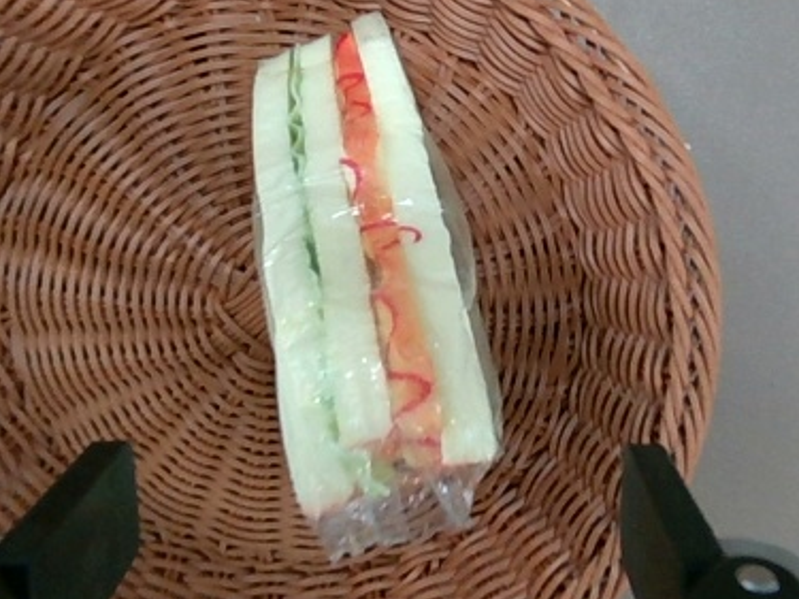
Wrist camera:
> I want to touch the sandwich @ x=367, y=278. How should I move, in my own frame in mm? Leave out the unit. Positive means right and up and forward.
[-7, 23, 48]
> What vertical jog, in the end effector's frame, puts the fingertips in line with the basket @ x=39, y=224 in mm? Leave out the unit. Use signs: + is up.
17
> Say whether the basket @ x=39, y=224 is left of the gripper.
Yes.
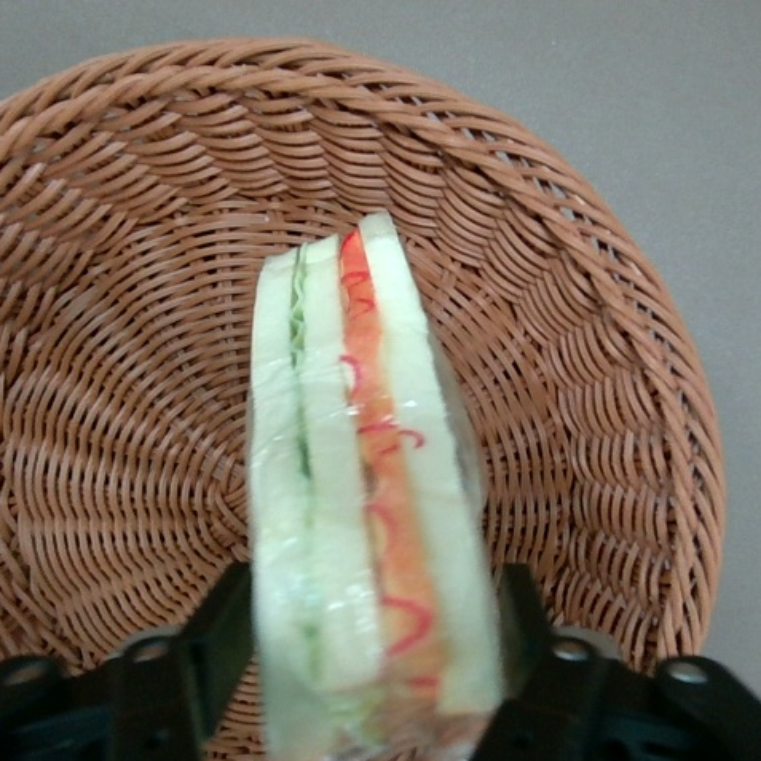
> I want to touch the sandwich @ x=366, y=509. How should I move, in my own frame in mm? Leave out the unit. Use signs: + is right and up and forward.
[-2, 31, -24]
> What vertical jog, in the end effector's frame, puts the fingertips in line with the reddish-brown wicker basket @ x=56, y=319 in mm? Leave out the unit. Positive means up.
67
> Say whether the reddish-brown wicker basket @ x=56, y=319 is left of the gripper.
Yes.
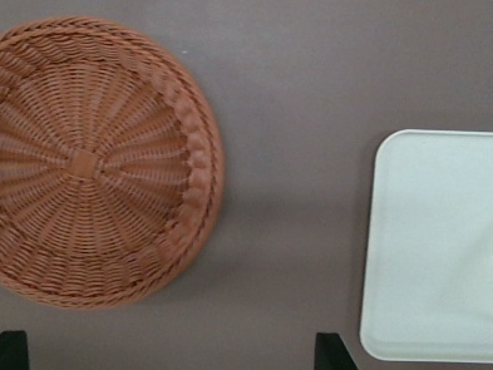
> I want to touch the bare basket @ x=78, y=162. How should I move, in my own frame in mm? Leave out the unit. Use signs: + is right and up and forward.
[-128, 14, 362]
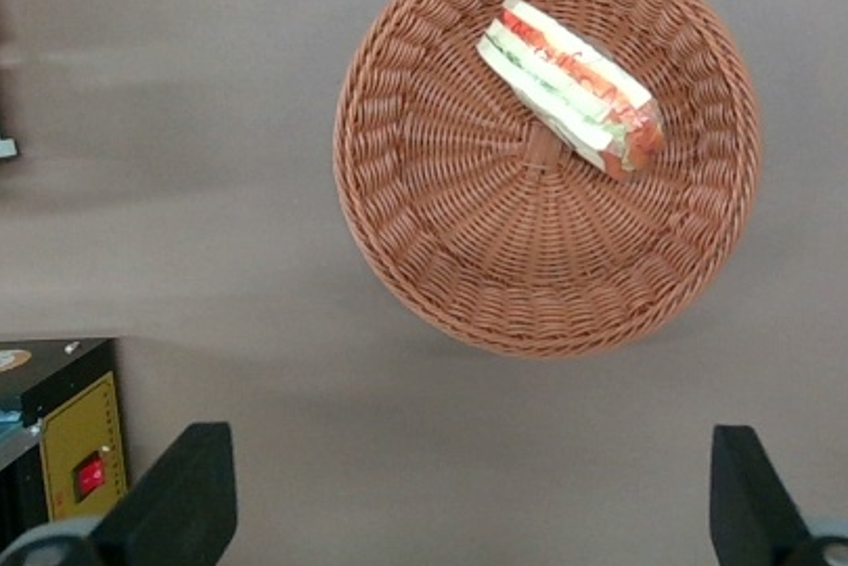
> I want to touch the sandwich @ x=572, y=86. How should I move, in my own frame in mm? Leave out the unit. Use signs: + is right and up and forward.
[34, 50, 348]
